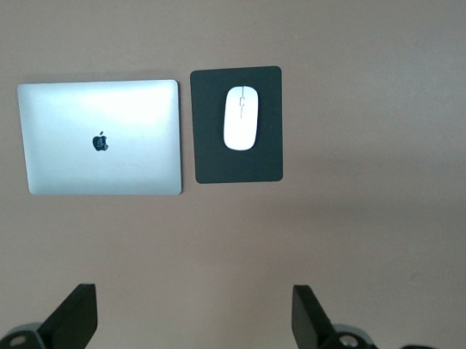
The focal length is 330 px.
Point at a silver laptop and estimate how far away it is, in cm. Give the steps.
Pixel: (98, 137)
Endpoints: (23, 141), (178, 136)
Apparent size = sqrt((178 - 23)^2 + (141 - 136)^2) = 155 px
Physical size: about 30.5 cm
Distance = focal length * physical size / apparent size = 330 * 30.5 / 155 = 64.9 cm
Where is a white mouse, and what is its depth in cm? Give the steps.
Pixel: (242, 99)
Endpoints: (238, 150), (243, 86)
Apparent size = sqrt((243 - 238)^2 + (150 - 86)^2) = 64 px
Physical size: about 11.5 cm
Distance = focal length * physical size / apparent size = 330 * 11.5 / 64 = 59.3 cm
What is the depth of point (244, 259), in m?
0.66
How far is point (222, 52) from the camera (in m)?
0.59
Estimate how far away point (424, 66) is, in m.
0.58
